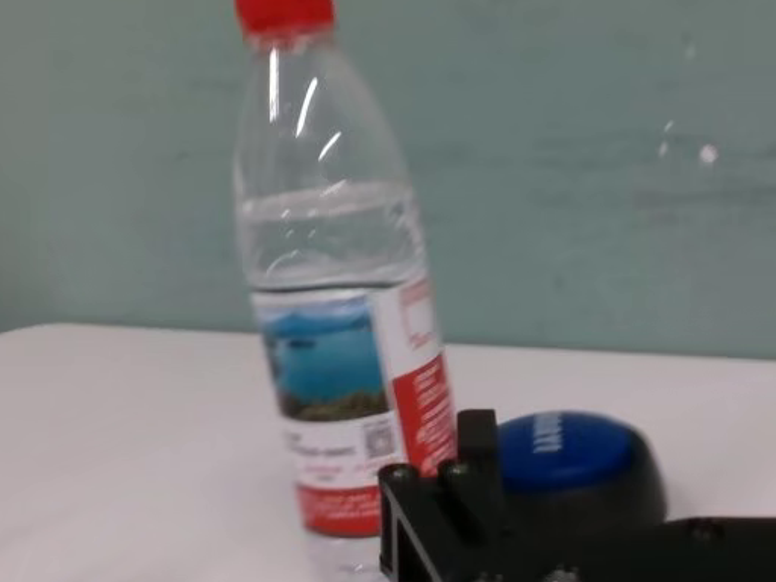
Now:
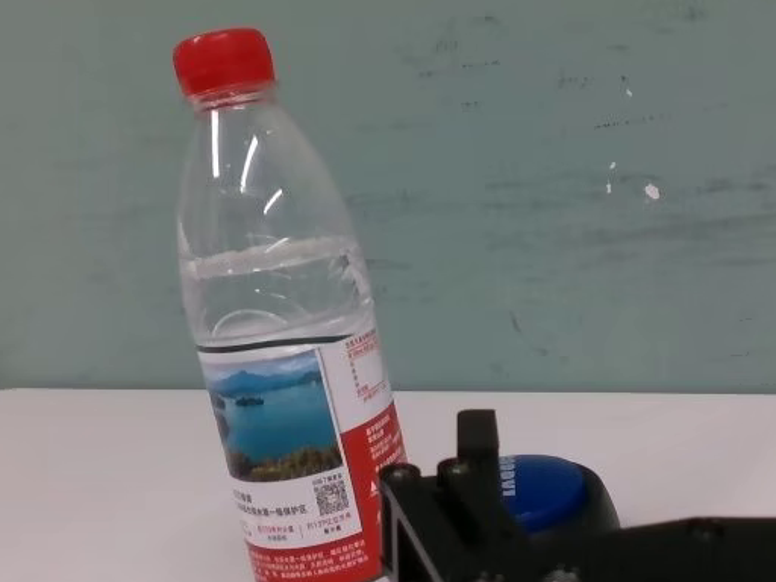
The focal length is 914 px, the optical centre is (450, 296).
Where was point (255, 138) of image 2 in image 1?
[313, 82]
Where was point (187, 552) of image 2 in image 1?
[232, 490]
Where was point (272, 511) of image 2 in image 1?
[321, 452]
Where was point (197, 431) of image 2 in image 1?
[243, 375]
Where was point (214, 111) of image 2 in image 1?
[273, 52]
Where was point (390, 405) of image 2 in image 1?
[439, 355]
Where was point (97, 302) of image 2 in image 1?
[149, 246]
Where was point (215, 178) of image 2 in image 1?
[273, 120]
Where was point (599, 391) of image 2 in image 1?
[644, 353]
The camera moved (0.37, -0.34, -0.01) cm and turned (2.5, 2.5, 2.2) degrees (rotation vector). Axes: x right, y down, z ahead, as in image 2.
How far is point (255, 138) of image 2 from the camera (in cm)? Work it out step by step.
In image 1: (313, 82)
Lens distortion: small
Without the rotation = (313, 82) rotated by (-2.5, -2.5, -2.2) degrees = (266, 128)
Shift in x = 266 - 255 = 11 px
Pixels from centre = 266 - 450 = -184 px
Depth = (focal length · move right - pixels from centre · move ahead) / shift = (914 · 0.37 - (-184) · (-0.01)) / 11 = (338.18 - 1.84) / 11 = 336.34 / 11 = 30.6 cm
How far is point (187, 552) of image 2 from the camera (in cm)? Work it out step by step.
In image 1: (232, 490)
Lens distortion: small
Without the rotation = (232, 490) rotated by (-2.5, -2.5, -2.2) degrees = (195, 544)
Shift in x = 195 - 187 = 8 px, too small to triangulate
Depth ≈ 46.0 cm
